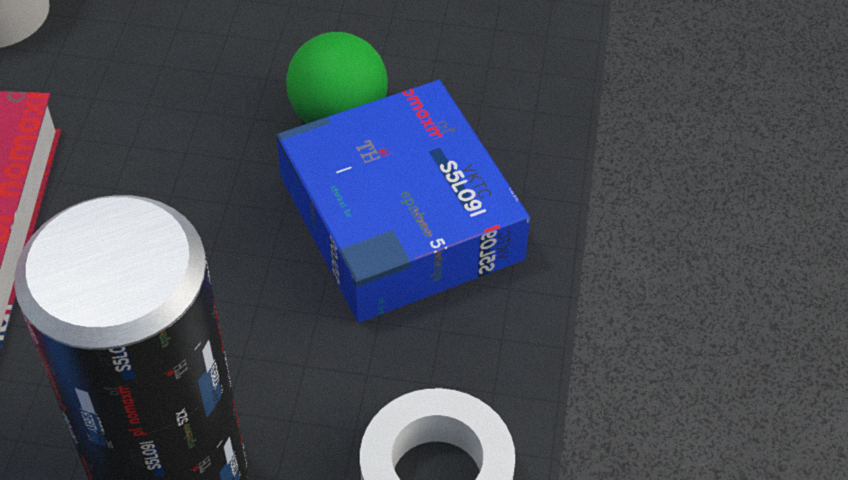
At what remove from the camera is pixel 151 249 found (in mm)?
383

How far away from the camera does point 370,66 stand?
563 mm

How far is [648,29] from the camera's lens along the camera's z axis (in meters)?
1.59

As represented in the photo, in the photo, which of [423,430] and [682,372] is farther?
[682,372]

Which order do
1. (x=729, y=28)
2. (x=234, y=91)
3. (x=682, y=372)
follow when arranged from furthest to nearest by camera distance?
(x=729, y=28)
(x=682, y=372)
(x=234, y=91)

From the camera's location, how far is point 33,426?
1.642 feet

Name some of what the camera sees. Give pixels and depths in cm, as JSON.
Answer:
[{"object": "can", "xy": [132, 341], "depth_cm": 36.9}]

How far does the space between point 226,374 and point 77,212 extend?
73 millimetres

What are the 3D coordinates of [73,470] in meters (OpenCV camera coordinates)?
(-0.126, 0.083, 0.490)

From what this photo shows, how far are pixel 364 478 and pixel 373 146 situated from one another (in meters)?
0.14

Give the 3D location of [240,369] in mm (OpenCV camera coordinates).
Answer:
(-69, 49, 516)

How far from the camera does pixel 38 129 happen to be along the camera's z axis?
1.830 feet

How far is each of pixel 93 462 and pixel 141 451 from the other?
0.02 m

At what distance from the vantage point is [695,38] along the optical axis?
1581 millimetres

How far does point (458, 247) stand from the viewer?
0.52 meters

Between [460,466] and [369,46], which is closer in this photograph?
[460,466]

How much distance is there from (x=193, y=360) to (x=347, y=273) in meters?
0.13

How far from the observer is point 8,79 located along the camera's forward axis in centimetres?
60.7
